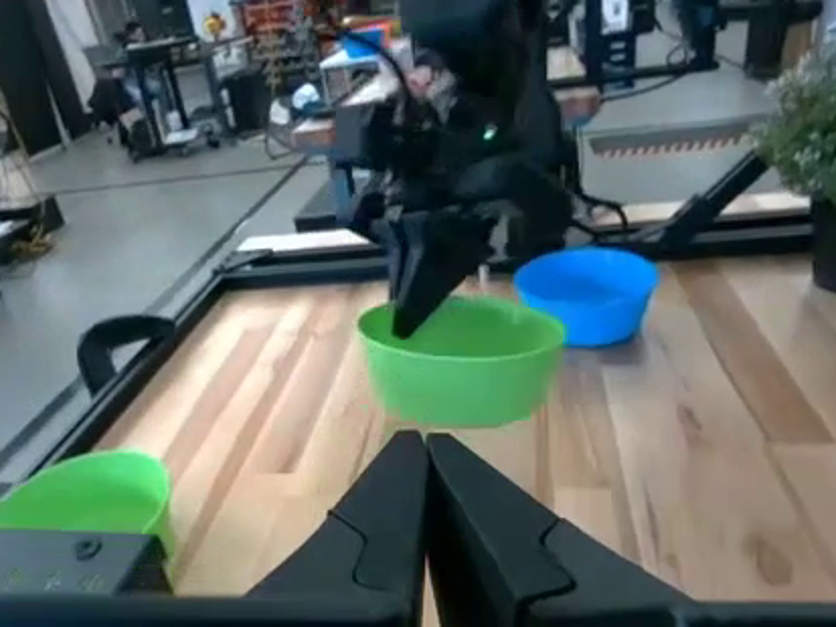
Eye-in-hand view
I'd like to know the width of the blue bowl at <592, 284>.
I'd say 0.106 m.

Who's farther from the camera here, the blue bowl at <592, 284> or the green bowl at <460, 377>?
the blue bowl

